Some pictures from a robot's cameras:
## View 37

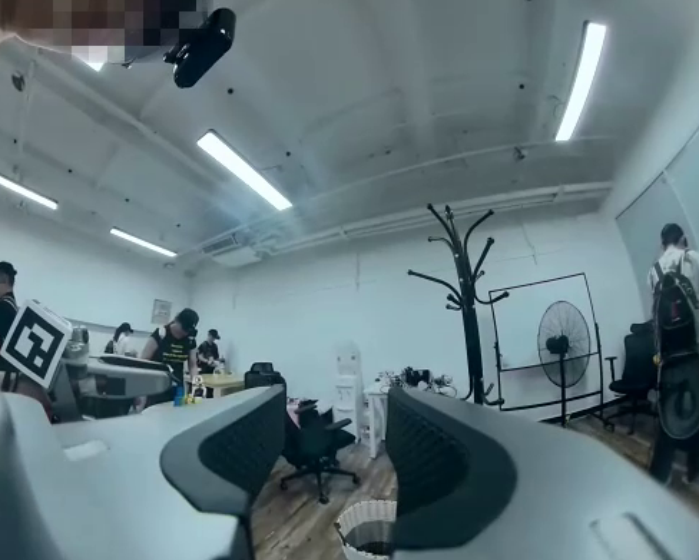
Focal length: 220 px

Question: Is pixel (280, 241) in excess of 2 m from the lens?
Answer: yes

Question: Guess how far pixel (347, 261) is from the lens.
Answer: 3.30 m

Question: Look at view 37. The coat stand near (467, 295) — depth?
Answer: 0.69 m

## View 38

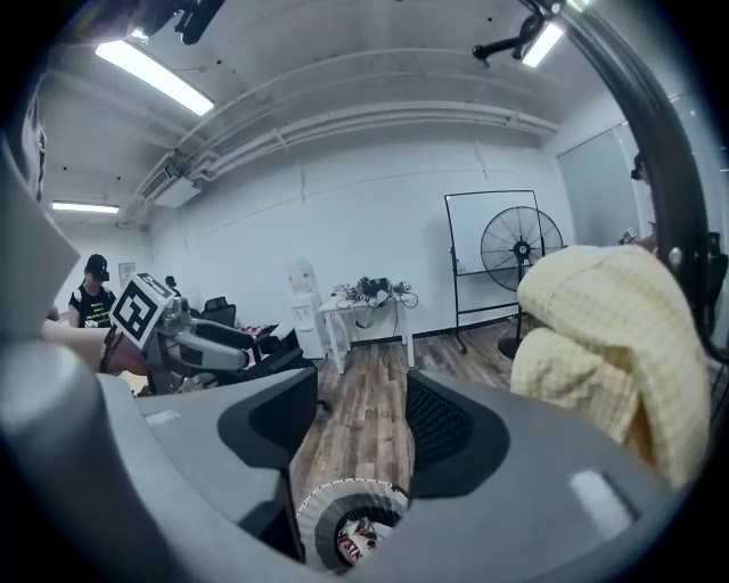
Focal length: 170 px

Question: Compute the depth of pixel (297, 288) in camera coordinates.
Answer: 2.02 m

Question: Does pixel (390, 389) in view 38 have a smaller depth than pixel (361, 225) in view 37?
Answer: yes

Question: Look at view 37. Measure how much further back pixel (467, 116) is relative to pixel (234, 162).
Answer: 0.52 m

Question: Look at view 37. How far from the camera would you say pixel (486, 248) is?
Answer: 0.59 m

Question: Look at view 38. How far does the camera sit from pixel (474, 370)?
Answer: 1.32 m

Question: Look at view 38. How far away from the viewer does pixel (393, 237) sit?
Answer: 2.00 m

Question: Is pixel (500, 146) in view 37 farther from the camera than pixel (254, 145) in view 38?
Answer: yes

